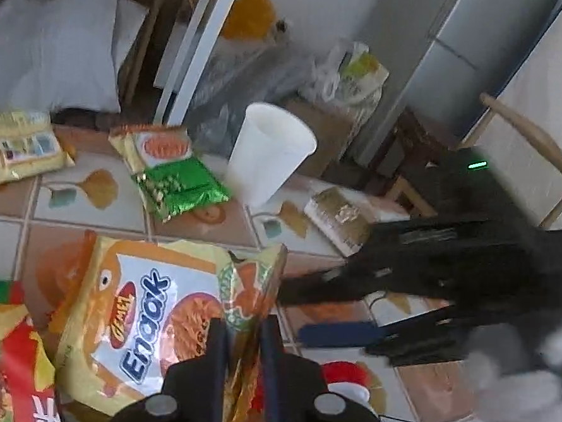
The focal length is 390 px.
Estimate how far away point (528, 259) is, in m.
0.14
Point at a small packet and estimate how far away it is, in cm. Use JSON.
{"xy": [10, 147], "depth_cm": 28.5}
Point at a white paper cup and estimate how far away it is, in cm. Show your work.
Pixel: (252, 161)
Opposite edges: (240, 131), (288, 177)
Apparent size = sqrt((288 - 240)**2 + (177 - 131)**2) = 66 px
Real size ~ 6.3 cm
Depth = focal length * real size / apparent size = 390 * 6.3 / 66 = 37.2 cm
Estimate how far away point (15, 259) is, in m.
0.24
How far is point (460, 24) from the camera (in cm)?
130.0
